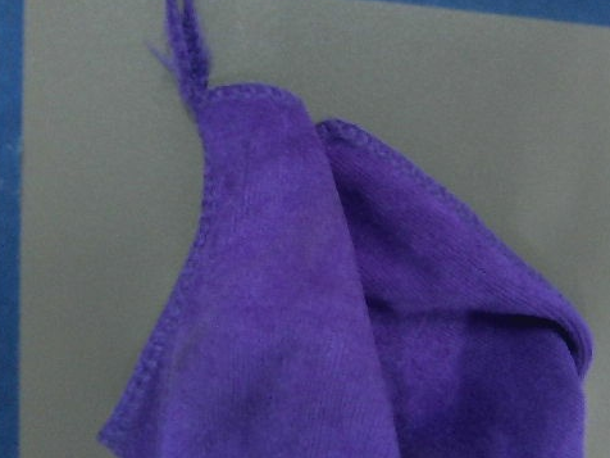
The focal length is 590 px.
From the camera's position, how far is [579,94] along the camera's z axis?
16.8 cm

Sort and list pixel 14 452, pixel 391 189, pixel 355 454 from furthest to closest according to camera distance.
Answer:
1. pixel 14 452
2. pixel 391 189
3. pixel 355 454

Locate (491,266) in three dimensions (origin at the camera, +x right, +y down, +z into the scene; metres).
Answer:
(0.052, 0.010, 0.162)

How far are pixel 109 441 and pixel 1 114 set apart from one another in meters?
0.096

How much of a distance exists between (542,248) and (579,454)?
59mm

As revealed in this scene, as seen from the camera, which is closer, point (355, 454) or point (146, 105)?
point (355, 454)

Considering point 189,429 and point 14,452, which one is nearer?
point 189,429

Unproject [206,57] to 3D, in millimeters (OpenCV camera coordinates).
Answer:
(-27, -47, 165)

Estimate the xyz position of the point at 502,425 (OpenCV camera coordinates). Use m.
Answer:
(0.055, 0.054, 0.160)

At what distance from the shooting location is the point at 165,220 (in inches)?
6.77

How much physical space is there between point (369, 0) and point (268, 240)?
0.072 m

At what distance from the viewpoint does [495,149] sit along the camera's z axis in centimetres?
17.0

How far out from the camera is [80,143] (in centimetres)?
16.9

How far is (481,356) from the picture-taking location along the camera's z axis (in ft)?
0.547

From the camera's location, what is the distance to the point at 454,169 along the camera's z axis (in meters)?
0.170

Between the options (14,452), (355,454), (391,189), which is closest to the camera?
(355,454)

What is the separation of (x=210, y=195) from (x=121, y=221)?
0.104 feet

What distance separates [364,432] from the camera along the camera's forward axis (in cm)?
13.6

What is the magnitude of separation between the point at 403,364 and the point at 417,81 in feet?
0.265

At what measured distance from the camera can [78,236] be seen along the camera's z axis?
17.3 cm

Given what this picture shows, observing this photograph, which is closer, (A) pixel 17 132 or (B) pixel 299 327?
(B) pixel 299 327

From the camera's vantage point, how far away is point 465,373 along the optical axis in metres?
0.167

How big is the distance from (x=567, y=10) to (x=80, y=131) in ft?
0.458
